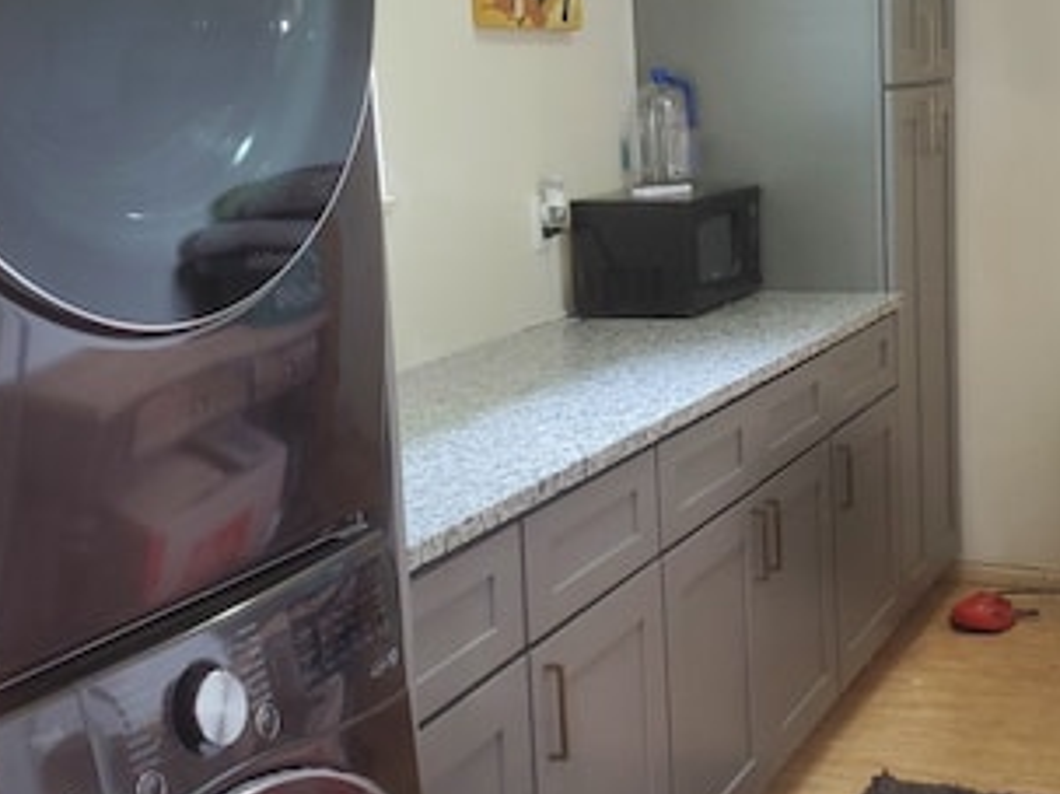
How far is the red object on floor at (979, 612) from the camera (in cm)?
391.1
